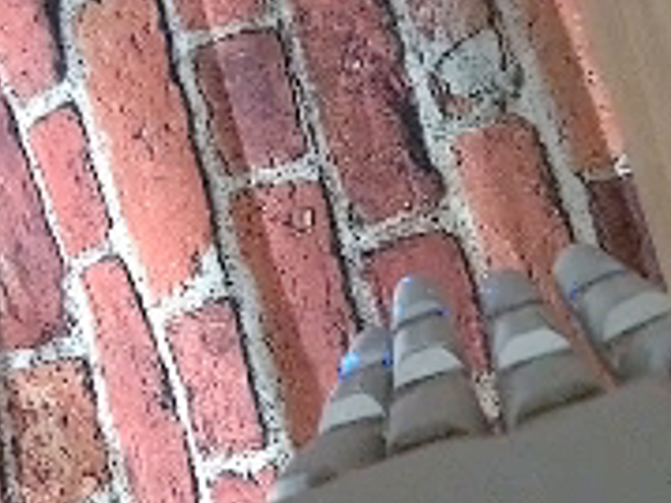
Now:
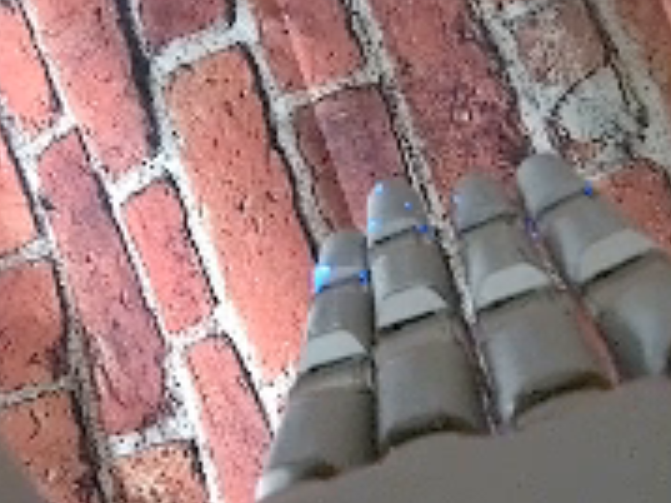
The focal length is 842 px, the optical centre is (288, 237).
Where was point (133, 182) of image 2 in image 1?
[39, 107]
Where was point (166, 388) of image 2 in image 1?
[63, 308]
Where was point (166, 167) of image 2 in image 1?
[71, 94]
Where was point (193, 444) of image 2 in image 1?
[85, 362]
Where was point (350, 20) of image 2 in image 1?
out of view
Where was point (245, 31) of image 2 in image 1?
out of view
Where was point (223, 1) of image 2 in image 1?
out of view
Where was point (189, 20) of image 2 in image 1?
out of view
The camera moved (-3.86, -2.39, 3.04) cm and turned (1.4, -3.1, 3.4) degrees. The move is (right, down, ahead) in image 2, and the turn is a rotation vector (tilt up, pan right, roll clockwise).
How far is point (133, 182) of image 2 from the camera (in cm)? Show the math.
Same point in image 1: (39, 107)
Lens distortion: small, but non-square pixels can throw off triangulation
Depth ~ 52.2 cm
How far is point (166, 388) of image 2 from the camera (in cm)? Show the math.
Same point in image 1: (63, 308)
Lens distortion: small, but non-square pixels can throw off triangulation
Depth ~ 54.3 cm
